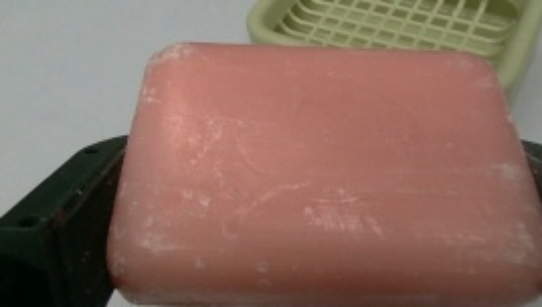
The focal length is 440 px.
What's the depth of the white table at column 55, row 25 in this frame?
11.7 inches.

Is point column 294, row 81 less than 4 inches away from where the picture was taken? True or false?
True.

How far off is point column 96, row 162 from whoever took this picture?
3.3 inches.

